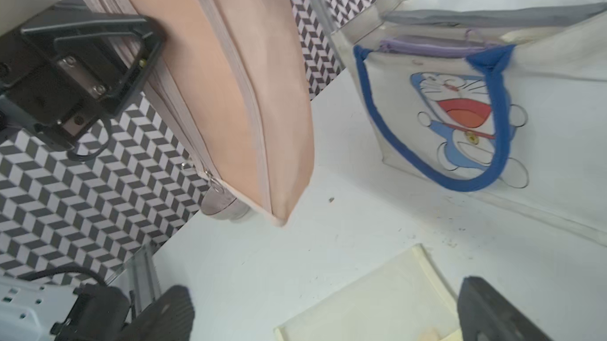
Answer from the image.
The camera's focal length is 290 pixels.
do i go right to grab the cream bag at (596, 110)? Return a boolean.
True
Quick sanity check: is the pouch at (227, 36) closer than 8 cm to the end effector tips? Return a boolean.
False
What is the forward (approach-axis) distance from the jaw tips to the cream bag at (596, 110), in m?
0.152 m
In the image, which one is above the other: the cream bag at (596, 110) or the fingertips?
The cream bag at (596, 110)
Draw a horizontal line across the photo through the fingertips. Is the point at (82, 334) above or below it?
Below
